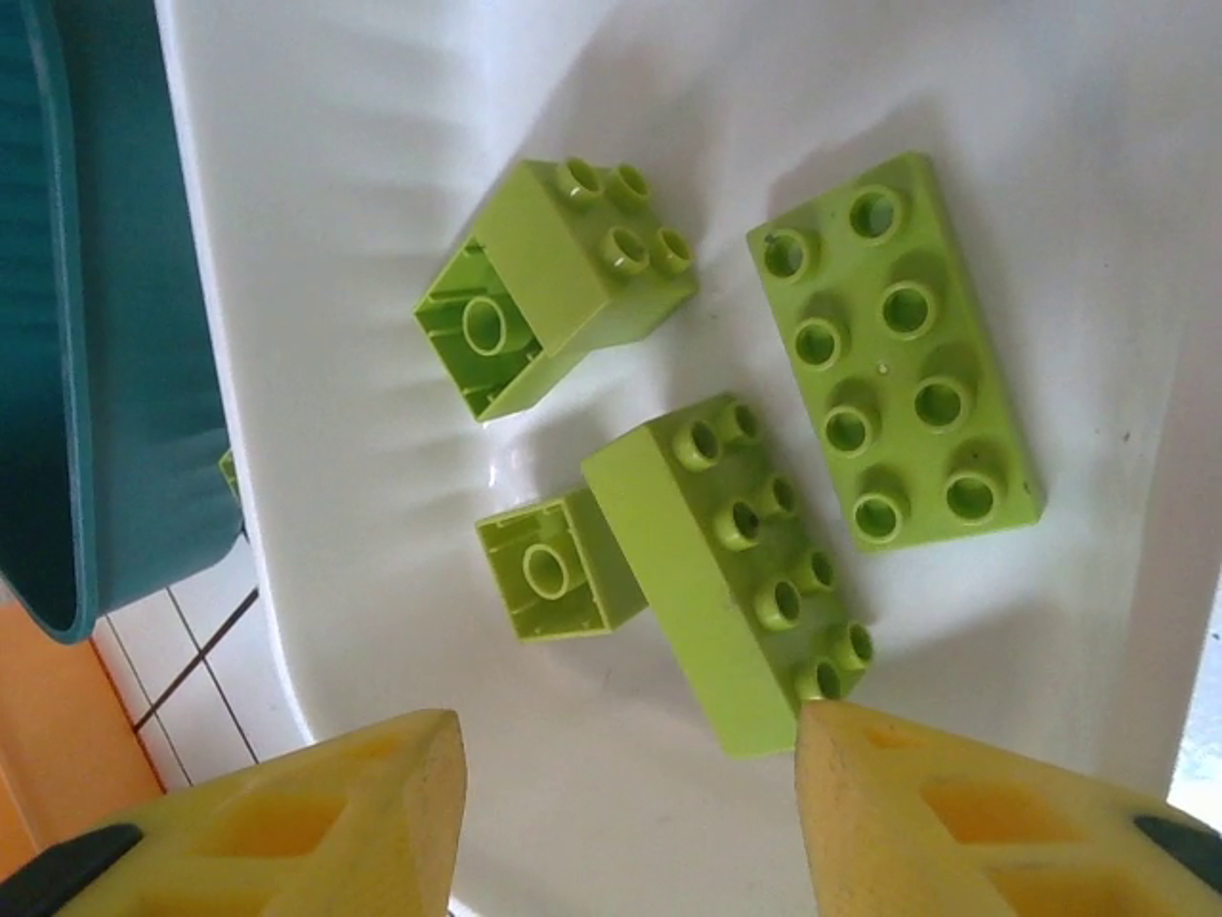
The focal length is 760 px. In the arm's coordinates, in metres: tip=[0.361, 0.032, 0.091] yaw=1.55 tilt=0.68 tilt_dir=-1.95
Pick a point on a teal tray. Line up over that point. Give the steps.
Teal tray: pixel (94, 287)
Spot straight below the gripper: (831, 578)
Gap right in the picture ≈ -0.186 m
Gap up in the picture ≈ 0.058 m
Picture right, in the arm's axes = (cos(yaw), sin(yaw)) = (cos(1.55), sin(1.55)) = (0.021, 1.000)
Picture up, in the arm's axes = (-sin(yaw), cos(yaw)) = (-1.000, 0.021)
Move = gap right · picture right + gap up · picture up = -0.186 · (0.021, 1.000) + 0.058 · (-1.000, 0.021) = (-0.062, -0.185) m
Goal = tip + move = (0.361, 0.032) + (-0.062, -0.185) = (0.299, -0.153) m
Length of the move = √((-0.062)² + (-0.185)²) = 0.195 m
Lined up before the move (within 0.02 m)? 0.195 ≥ 0.02, so no
